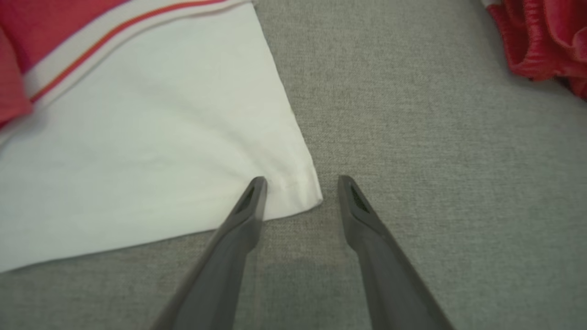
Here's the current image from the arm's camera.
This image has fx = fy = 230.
The spot at (77, 111) — depth? Roughly is fine. Write numbers in words.
=> One hundred five millimetres.
Work out how far the spot at (344, 194) is from the camera's viewpoint. Roughly is fine. Write numbers in words.
=> Ninety-three millimetres.
what depth is the spot at (46, 151) at
Roughly is fine. Write numbers in words.
=> Ninety-eight millimetres.
Which is further into the scene, the spot at (485, 158) or the spot at (484, 305)?
=> The spot at (485, 158).
Please verify whether the lens is less than 230 millimetres from the spot at (526, 35).
=> Yes.
